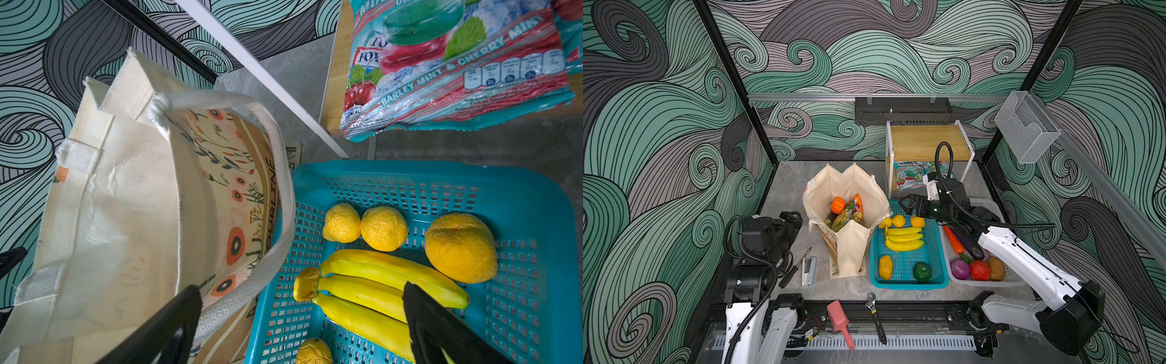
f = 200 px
### Estimate how far from the lens the orange at x=460, y=248 is. Measure in centimeters.
20 cm.

### how far is it the orange at x=460, y=248 to the teal basket at x=536, y=195
Measure in centimeters.
7 cm.

### Which one is deeper in the image, point x=336, y=167 or the teal basket at x=536, y=195?
Point x=336, y=167.

### Who is nearer to the camera, point x=203, y=135 or point x=332, y=260?
Point x=203, y=135.

